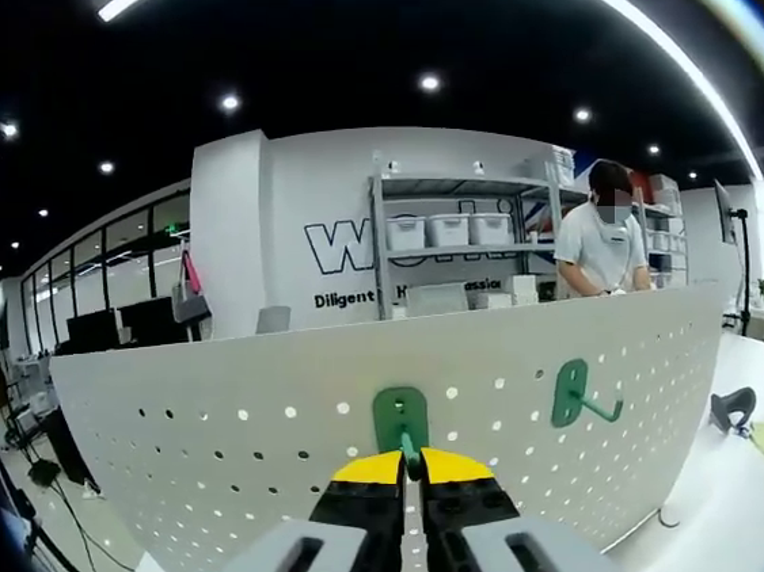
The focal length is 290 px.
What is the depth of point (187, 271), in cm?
186.0
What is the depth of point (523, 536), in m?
0.05
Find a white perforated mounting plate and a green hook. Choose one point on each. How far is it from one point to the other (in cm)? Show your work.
White perforated mounting plate: at (236, 460), depth ≈ 12.2 cm
Green hook: at (399, 418), depth ≈ 12.9 cm
Offset across the image ≈ 9.4 cm
Depth offset = 12.9 - 12.2 = 0.7 cm
Straight-line distance = sqrt(offset across the image^2 + depth offset^2) = sqrt(9.4^2 + 0.7^2) = 9.4 cm
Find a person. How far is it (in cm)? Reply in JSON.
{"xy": [604, 243], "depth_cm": 113.0}
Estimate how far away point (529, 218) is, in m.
2.69
